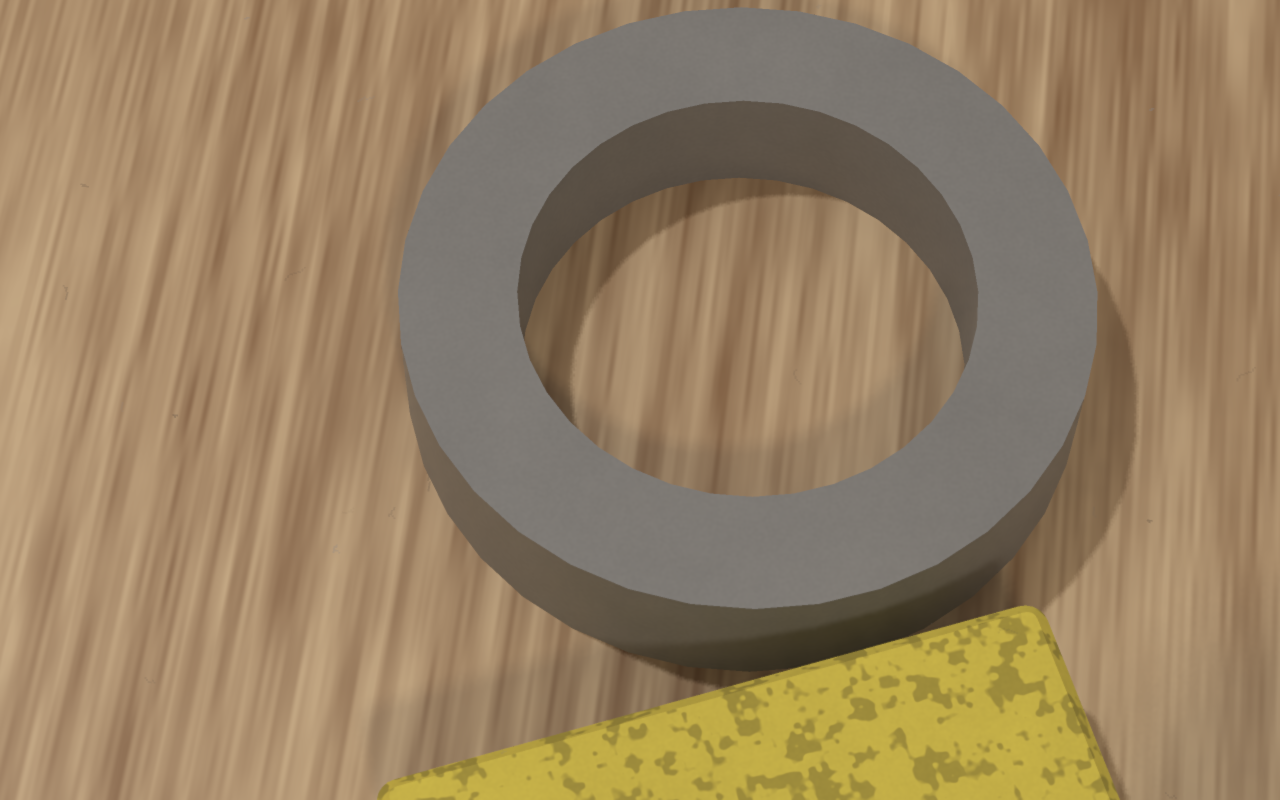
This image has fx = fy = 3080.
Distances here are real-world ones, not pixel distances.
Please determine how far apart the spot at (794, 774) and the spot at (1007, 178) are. roughly 0.117 m
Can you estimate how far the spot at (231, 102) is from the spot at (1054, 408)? roughly 0.161 m
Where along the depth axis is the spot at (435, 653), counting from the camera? roughly 0.502 m
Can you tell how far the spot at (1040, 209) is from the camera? roughly 0.515 m
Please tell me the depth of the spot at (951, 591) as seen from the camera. roughly 0.498 m
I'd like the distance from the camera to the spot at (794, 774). roughly 0.460 m
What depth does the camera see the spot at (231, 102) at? roughly 0.554 m
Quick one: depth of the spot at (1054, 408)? roughly 0.497 m
